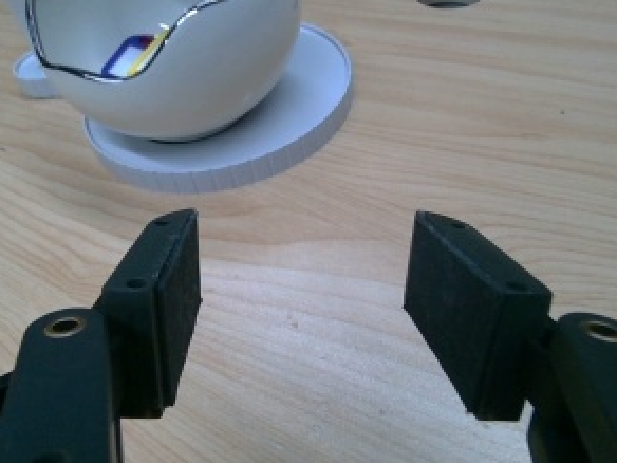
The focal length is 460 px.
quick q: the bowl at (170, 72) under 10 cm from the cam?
no
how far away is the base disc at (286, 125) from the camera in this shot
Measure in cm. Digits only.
24.5
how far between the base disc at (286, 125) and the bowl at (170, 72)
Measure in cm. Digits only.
7.6
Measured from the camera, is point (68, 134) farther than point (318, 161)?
yes
